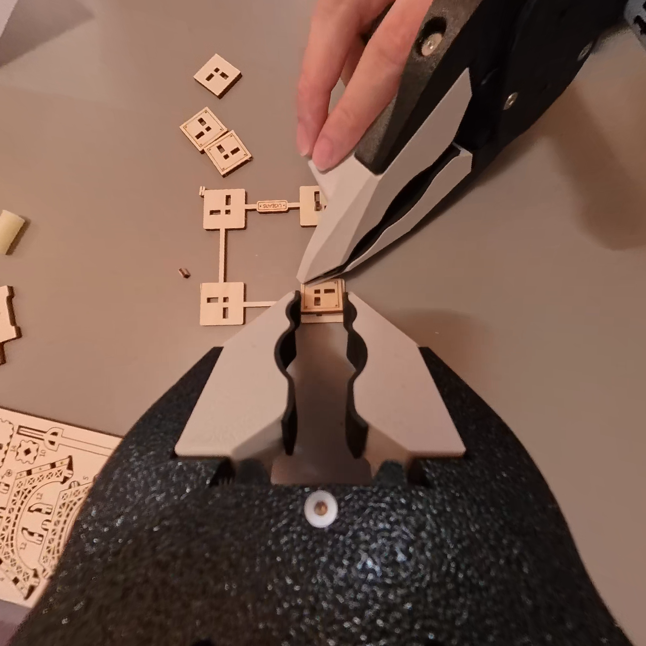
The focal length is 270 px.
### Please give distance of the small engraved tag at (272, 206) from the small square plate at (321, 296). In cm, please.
I'd say 6.4 cm.

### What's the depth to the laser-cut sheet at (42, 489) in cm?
I'd estimate 14.8 cm.

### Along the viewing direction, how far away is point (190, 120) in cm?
I'd estimate 17.3 cm.

